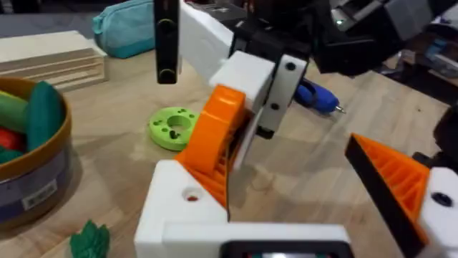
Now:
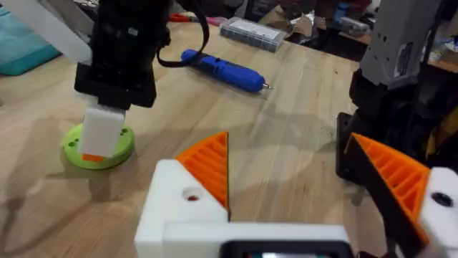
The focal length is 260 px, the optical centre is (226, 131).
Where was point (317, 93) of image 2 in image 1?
[393, 127]
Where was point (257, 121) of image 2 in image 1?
[322, 141]
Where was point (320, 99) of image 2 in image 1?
[395, 133]
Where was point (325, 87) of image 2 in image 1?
[403, 122]
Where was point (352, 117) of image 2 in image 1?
[430, 160]
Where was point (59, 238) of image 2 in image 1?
[134, 197]
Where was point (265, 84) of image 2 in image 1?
[338, 107]
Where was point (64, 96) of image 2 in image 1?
[155, 82]
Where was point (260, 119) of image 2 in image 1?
[326, 139]
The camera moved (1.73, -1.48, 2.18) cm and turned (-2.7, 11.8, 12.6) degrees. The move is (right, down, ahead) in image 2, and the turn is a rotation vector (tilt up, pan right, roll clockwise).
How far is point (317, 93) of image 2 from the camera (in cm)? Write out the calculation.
Same point in image 1: (393, 127)
Lens distortion: small
Without the rotation = (393, 127) rotated by (2.7, -11.8, -12.6) degrees = (321, 88)
Shift in y = 88 − 93 = -5 px, too small to triangulate
Depth ≈ 63.3 cm
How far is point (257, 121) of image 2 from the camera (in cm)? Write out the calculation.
Same point in image 1: (322, 141)
Lens distortion: small
Without the rotation = (322, 141) rotated by (2.7, -11.8, -12.6) degrees = (264, 114)
Shift in x = 264 − 257 = 7 px, too small to triangulate
Depth ≈ 49.5 cm
